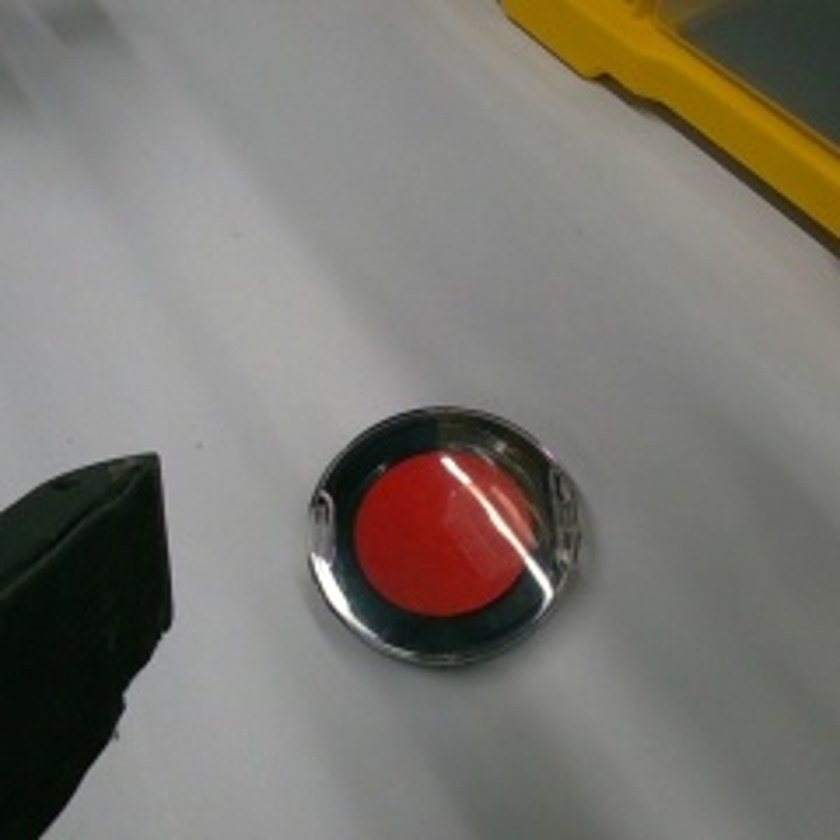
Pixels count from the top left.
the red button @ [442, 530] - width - 41 millimeters
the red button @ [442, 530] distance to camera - 174 millimeters
